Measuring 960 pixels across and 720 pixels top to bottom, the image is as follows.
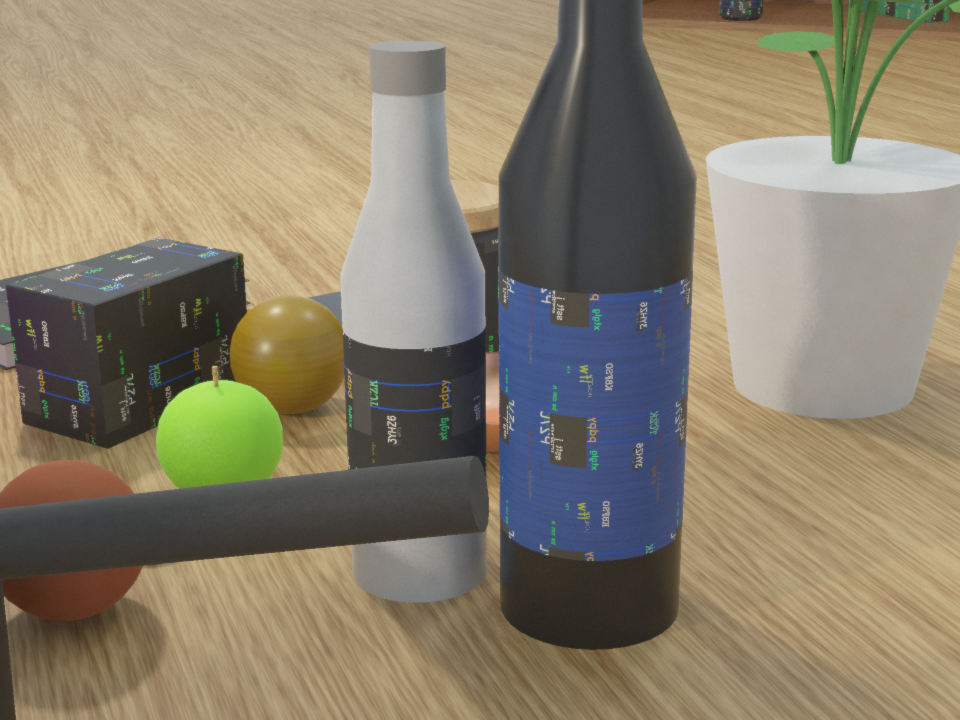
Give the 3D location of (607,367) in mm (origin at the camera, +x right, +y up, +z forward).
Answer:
(48, -3, 560)

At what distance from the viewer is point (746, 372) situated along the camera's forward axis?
33.52 inches

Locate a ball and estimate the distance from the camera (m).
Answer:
(289, 353), 0.804 m

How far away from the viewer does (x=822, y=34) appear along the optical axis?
34.86 inches

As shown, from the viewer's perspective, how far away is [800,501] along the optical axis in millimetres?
730

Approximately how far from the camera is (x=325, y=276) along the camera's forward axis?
43.20 inches

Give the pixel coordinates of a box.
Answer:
(123, 336)

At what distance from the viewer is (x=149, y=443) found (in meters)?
0.804

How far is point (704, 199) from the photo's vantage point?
1.310 metres

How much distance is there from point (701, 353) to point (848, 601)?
1.036 ft

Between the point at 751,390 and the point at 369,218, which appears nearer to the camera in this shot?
the point at 369,218

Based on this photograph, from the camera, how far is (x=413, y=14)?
2.579m

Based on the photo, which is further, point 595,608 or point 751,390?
point 751,390

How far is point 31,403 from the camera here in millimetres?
821

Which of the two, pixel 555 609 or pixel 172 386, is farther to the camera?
pixel 172 386

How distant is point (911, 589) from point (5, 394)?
1.721 ft

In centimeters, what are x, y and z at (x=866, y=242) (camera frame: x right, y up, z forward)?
(20.1, 6.1, 77.7)

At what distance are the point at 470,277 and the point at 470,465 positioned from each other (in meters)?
0.197

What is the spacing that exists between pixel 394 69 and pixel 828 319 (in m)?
0.327
